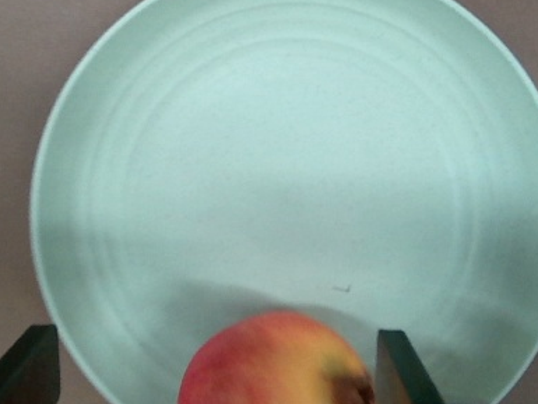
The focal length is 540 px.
With respect to the gripper, is the red fruit near (x=274, y=393) located on the left or on the right? Reply in plain English.
Aligning the TCP with the red fruit near (x=274, y=393) requires a shift to the right.
How much farther forward along the approach axis is the plate near (x=298, y=157) than the fingertips? Give it in inches. No need to be exact. Reply in plain English.
In the pointing direction, the distance still to close between the jaws and the plate near (x=298, y=157) is 3 inches.
What's the depth of the red fruit near (x=274, y=393) in this frame? Give it in inches. No need to be exact. Reply in plain English.
The red fruit near (x=274, y=393) appears at a camera distance of 7 inches.
